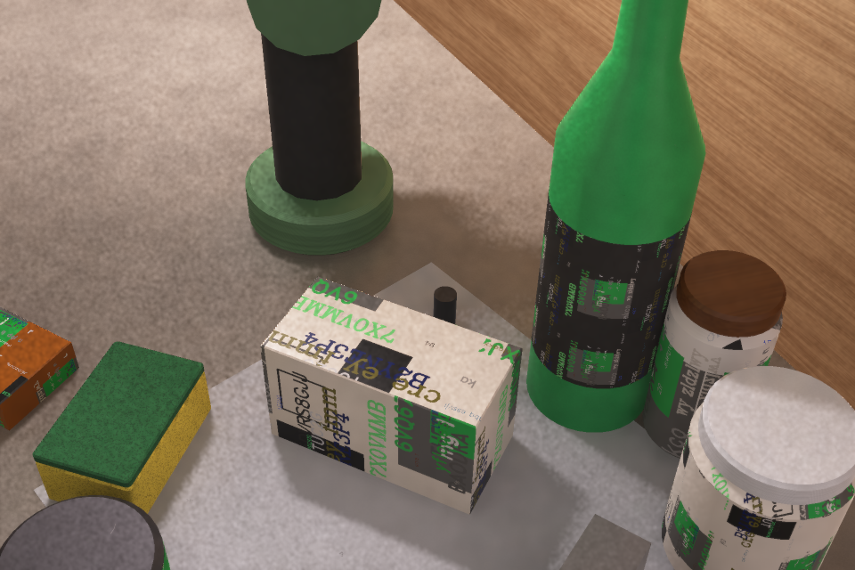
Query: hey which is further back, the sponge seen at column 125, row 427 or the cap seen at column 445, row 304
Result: cap
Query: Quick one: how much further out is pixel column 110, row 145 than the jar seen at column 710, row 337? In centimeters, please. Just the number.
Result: 28.8
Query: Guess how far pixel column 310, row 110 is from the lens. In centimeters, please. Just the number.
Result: 69.8
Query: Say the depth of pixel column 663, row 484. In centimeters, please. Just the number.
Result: 62.1
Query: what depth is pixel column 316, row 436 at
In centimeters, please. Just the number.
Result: 62.3
